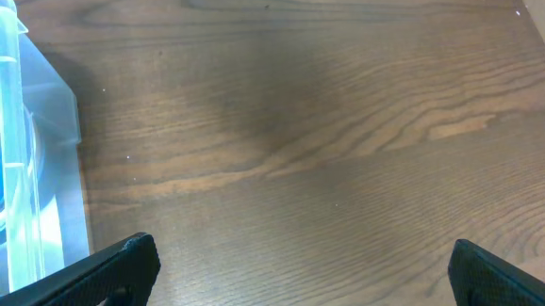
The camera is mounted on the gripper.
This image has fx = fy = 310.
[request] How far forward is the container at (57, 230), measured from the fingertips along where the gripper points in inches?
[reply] 6.7 inches
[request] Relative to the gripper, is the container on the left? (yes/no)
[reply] Yes
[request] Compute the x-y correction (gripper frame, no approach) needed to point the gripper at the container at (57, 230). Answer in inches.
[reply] Left: 9.6 inches / down: 5.1 inches
